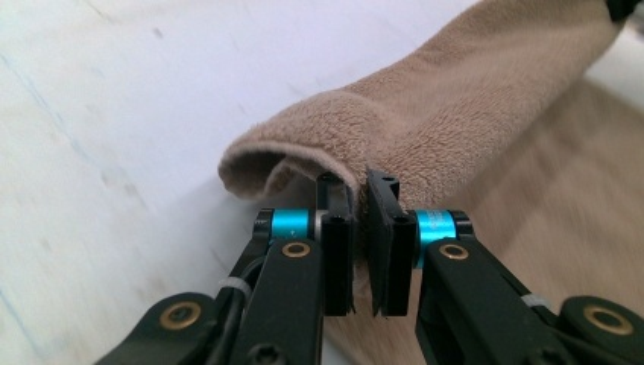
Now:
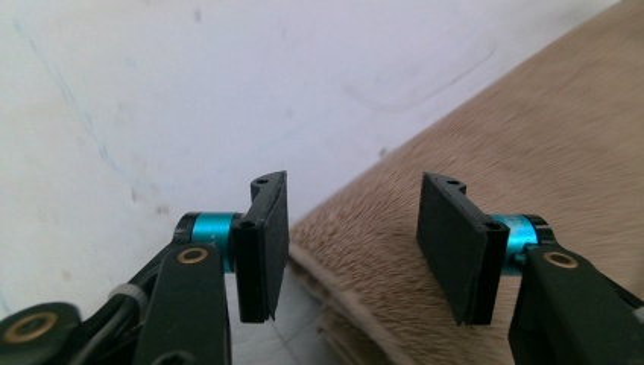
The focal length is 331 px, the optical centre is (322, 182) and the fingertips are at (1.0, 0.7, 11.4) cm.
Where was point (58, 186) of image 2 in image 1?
[34, 174]
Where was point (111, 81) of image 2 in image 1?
[80, 87]
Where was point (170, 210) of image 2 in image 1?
[138, 188]
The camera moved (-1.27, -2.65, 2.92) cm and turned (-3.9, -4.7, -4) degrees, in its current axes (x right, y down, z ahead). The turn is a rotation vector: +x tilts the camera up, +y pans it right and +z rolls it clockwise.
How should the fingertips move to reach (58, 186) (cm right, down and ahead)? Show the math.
In image 1: (34, 174)
Lens distortion: small
With the camera's turn undone = (34, 174) rotated by (3.9, 4.7, 4) degrees = (79, 135)
Shift in y = 135 - 186 = -51 px
Pixels from centre = 135 - 182 = -47 px
Depth = (focal length * move down - pixels from centre * move ahead) / shift = (331 * (-2.65) - (-47) * 2.92) / (-51) = (-877.15 - (-137.24)) / (-51) = -739.91 / (-51) = 14.5 cm
Right of the camera = (x - centre x) * depth / focal length = (58 - 322) * 14.5 / 331 = -11.6 cm
Down from the camera = (y - centre y) * depth / focal length = (186 - 182) * 14.5 / 331 = 0.2 cm
From the fingertips = (right, down, depth) - fingertips = (-11.6, 0.2, 14.5) - (1.0, 0.7, 11.4) = (-12.6, -0.5, 3.1) cm
Is that point where the fingertips would close? no
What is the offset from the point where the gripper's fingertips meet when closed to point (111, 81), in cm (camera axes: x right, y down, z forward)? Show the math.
In image 1: (80, 87)
Lens distortion: small
With the camera's turn undone = (80, 87) rotated by (3.9, 4.7, 4) degrees = (122, 53)
Shift in y = 53 - 81 = -28 px
Pixels from centre = 53 - 182 = -129 px
Depth = (focal length * move down - pixels from centre * move ahead) / shift = (331 * (-2.65) - (-129) * 2.92) / (-28) = (-877.15 - (-376.68)) / (-28) = -500.47 / (-28) = 17.9 cm
Right of the camera = (x - centre x) * depth / focal length = (111 - 322) * 17.9 / 331 = -11.4 cm
Down from the camera = (y - centre y) * depth / focal length = (81 - 182) * 17.9 / 331 = -5.5 cm
From the fingertips = (right, down, depth) - fingertips = (-11.4, -5.5, 17.9) - (1.0, 0.7, 11.4) = (-12.4, -6.2, 6.5) cm
Is that point where the fingertips would close? no
